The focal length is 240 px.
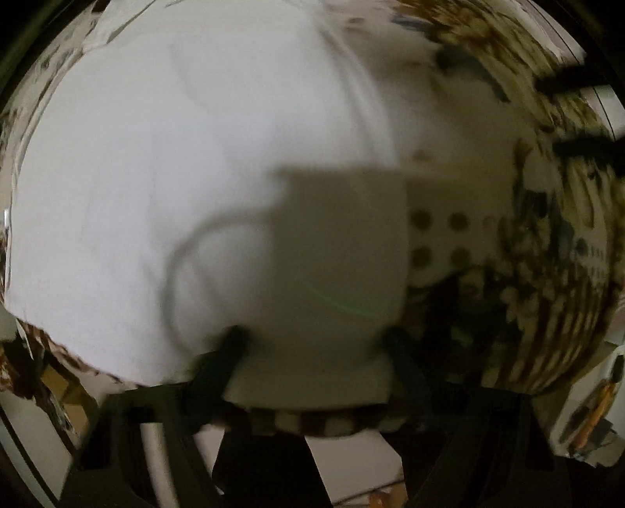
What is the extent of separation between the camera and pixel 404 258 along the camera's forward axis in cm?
10.9

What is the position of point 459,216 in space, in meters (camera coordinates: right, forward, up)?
(0.077, 0.108, 0.025)

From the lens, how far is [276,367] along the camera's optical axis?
0.364ft

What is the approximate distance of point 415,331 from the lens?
111 millimetres

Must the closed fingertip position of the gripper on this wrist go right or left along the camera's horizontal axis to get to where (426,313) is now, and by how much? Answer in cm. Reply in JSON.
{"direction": "right", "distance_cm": 5.7}

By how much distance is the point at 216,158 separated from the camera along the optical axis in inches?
4.22

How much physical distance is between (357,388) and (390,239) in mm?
78

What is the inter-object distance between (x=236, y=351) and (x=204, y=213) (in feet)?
0.22

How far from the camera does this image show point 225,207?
0.11m

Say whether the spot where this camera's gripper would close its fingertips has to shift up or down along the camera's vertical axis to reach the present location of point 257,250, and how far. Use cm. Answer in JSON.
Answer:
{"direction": "up", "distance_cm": 4.1}

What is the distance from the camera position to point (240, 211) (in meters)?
0.11

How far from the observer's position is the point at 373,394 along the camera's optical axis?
11.3cm

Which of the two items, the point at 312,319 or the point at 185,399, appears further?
the point at 312,319

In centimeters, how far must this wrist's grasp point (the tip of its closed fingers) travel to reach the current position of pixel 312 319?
2.2

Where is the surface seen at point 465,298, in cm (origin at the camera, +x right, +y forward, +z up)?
(8.2, 10.9, -1.9)

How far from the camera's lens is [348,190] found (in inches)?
4.21

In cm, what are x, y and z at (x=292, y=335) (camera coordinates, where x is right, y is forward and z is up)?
(-1.0, 11.0, -3.4)

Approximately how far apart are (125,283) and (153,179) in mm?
63

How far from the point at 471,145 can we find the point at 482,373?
5.43 inches

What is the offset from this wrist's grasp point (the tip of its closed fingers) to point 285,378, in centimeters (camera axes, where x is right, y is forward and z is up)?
(-1.4, -1.9, -2.4)

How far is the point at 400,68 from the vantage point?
105 mm

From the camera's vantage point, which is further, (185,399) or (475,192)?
(475,192)

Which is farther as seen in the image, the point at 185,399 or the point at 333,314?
the point at 333,314

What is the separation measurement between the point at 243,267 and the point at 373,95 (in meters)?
0.11

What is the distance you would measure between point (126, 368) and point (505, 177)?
271 millimetres
